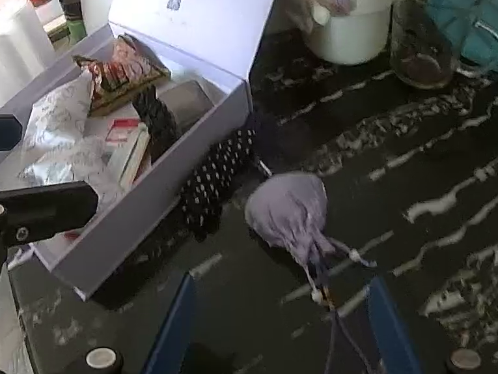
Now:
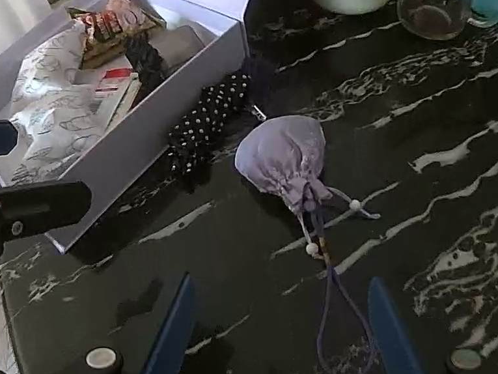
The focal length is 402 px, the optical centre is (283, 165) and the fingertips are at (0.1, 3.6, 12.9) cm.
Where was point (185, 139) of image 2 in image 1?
[197, 195]
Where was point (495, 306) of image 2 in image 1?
[480, 340]
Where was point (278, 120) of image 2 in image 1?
[284, 178]
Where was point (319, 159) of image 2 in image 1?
[322, 216]
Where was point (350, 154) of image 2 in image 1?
[349, 207]
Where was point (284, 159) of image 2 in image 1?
[292, 218]
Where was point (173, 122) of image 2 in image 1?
[184, 177]
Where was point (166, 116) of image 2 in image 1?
[178, 173]
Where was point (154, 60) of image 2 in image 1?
[164, 117]
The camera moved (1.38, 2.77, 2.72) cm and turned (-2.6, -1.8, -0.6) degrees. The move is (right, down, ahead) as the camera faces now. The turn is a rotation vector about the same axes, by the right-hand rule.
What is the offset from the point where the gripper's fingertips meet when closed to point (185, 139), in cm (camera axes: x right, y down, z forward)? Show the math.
Match in image 1: (197, 195)
Lens distortion: small
Without the rotation = (197, 195) rotated by (2.6, 1.8, 0.6) degrees = (210, 176)
Disparity in y = 176 - 139 = 37 px
Pixels from centre = 176 - 165 = 11 px
Depth = (focal length * move down - pixels from centre * move ahead) / disparity = (402 * 2.77 - 11 * 2.72) / 37 = (1113.54 - 29.92) / 37 = 1083.62 / 37 = 29.3 cm
Right of the camera ~ -7.3 cm
Down from the camera ~ -1.9 cm
Offset = (right, down, depth) - fingertips = (-7.3, -1.9, 29.3) - (0.1, 3.6, 12.9) = (-7.4, -5.5, 16.4) cm
Between the fingers? no
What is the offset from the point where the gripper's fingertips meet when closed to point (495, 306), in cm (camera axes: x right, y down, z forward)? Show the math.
Match in image 1: (480, 340)
Lens distortion: too large to triangulate
Estimated depth ~ 21.9 cm
Right of the camera ~ 13.5 cm
Down from the camera ~ 9.0 cm
Offset = (right, down, depth) - fingertips = (13.5, 9.0, 21.9) - (0.1, 3.6, 12.9) = (13.4, 5.4, 9.0) cm
Between the fingers? no
